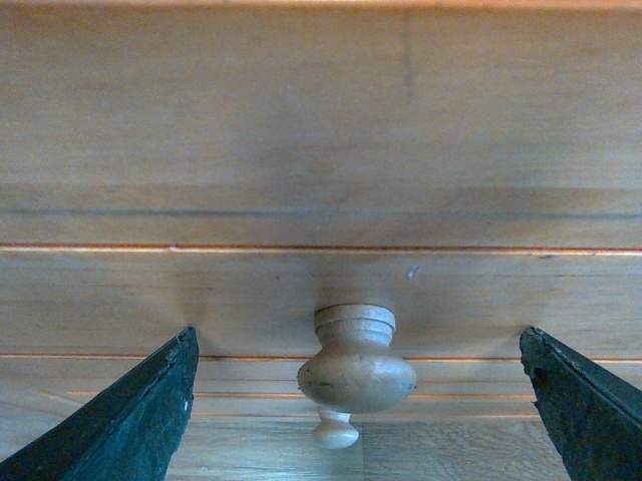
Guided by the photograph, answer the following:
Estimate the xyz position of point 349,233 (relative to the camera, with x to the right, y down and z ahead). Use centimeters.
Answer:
(0.4, -0.2, 6.4)

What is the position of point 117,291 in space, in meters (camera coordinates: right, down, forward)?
(-0.042, 0.009, 0.081)

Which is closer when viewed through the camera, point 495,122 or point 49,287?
point 495,122

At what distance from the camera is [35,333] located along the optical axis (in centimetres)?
10.0

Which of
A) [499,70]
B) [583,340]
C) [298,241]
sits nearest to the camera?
[499,70]

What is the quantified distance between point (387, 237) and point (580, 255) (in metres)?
0.04

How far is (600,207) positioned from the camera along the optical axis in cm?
5.9

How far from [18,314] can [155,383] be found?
41 millimetres

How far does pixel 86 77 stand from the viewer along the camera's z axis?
0.04 meters

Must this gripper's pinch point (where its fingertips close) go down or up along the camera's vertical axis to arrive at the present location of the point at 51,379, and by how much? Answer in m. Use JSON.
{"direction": "down", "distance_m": 0.024}

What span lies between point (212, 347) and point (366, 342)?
0.164 feet

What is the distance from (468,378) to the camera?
0.13 metres

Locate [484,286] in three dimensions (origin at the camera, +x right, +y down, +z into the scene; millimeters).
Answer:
(32, 8, 79)

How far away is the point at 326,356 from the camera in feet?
0.27

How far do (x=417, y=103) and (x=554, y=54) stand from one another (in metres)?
0.01

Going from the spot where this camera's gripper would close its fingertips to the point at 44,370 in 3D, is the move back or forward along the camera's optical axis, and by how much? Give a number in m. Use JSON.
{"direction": "forward", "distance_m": 0.029}

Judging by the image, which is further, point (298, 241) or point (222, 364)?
point (222, 364)

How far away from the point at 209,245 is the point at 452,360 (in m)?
0.08

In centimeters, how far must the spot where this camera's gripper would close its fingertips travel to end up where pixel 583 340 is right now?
6.2

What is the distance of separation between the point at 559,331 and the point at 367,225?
0.07 meters

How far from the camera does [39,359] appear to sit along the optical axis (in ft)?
0.39

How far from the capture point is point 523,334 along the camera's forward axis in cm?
9.8

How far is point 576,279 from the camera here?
0.08 meters

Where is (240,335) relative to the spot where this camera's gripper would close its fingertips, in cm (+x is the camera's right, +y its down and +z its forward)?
(-2.9, 0.1, 0.2)

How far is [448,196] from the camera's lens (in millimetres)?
57

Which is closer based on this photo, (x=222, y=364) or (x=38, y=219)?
(x=38, y=219)

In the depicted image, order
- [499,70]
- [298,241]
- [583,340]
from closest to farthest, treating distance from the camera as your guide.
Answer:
[499,70] → [298,241] → [583,340]
